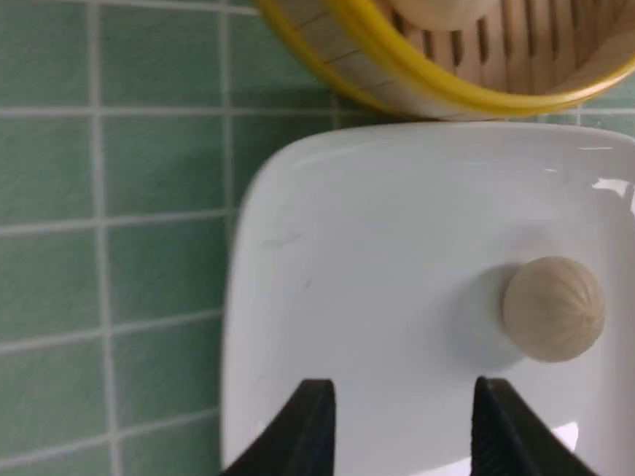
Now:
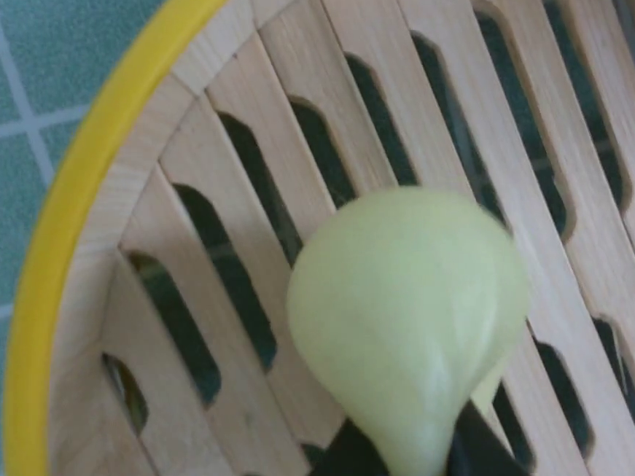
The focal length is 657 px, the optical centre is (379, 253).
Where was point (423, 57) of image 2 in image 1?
out of view
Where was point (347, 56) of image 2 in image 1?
out of view
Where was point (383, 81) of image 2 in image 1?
out of view
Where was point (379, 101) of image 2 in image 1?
out of view
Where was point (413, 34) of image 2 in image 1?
out of view
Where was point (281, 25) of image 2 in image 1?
out of view
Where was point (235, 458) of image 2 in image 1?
out of view
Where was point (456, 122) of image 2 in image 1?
out of view
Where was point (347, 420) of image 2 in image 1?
on the gripper
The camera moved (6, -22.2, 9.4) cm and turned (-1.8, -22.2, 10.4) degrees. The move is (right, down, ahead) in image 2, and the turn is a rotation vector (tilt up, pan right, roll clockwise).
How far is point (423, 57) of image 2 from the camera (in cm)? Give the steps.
In image 1: out of view, so can't triangulate
Depth ≈ 13.8 cm
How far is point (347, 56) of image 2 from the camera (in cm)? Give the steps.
In image 1: out of view, so can't triangulate
Depth ≈ 13.5 cm
